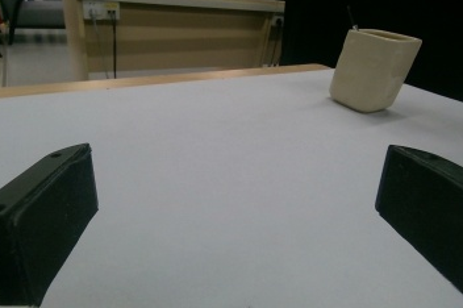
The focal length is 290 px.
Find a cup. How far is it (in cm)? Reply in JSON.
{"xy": [379, 51], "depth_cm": 38.6}
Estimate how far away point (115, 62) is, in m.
1.523
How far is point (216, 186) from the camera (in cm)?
24.9
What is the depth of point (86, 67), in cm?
150.1
